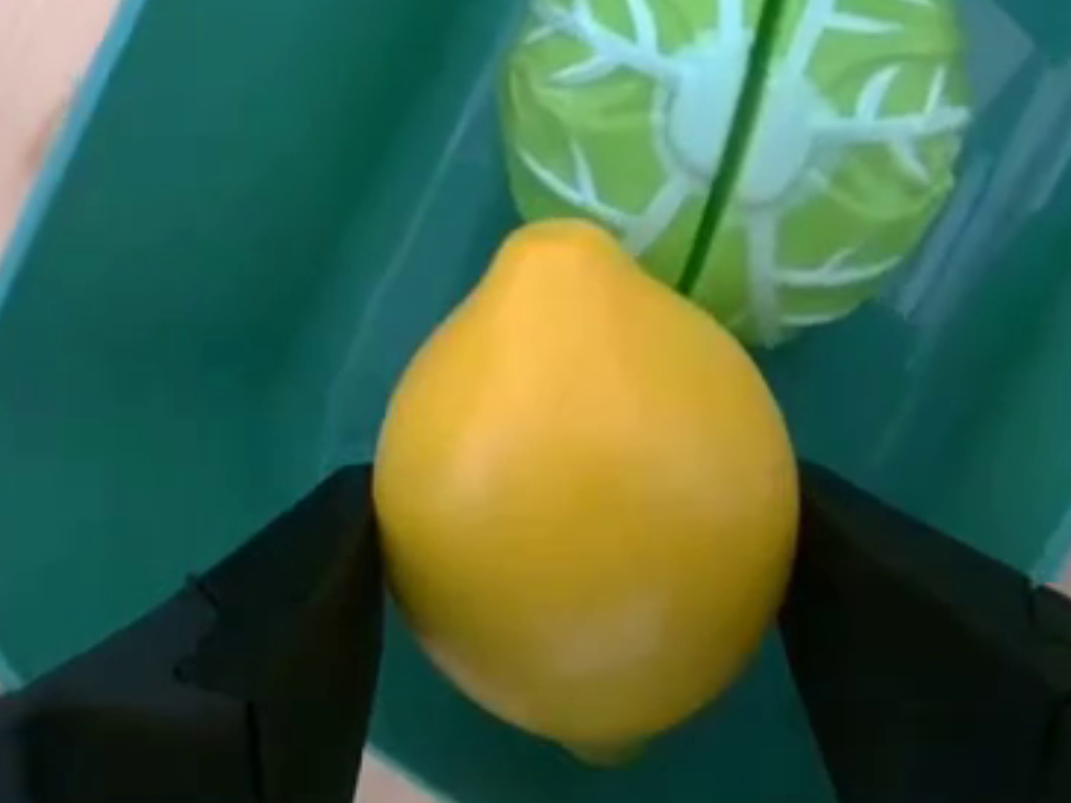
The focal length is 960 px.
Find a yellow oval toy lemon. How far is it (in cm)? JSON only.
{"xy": [586, 513], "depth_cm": 8.1}
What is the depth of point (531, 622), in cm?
8.3
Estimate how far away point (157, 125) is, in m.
0.10
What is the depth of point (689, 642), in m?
0.08
